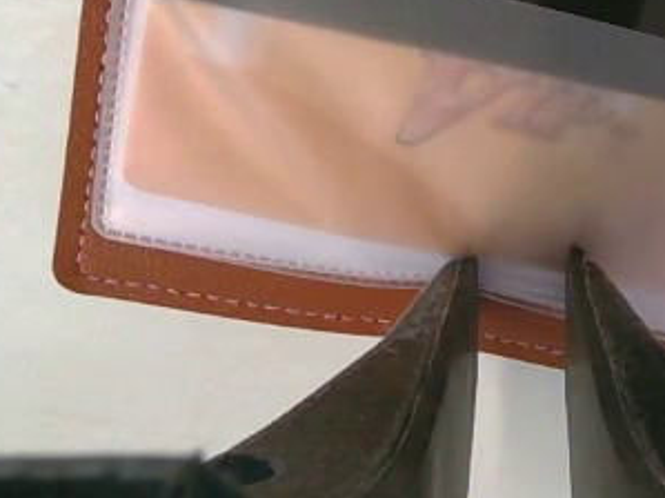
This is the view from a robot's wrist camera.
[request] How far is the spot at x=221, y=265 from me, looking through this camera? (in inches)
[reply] Around 6.1 in.
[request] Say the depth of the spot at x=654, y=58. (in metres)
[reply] Around 0.121 m.
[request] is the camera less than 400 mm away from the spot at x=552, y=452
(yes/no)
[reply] Yes.
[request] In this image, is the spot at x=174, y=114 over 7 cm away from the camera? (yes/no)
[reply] Yes.
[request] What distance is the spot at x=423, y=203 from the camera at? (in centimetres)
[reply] Around 14.4 cm.
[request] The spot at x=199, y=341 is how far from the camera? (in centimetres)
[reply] Around 16.9 cm.
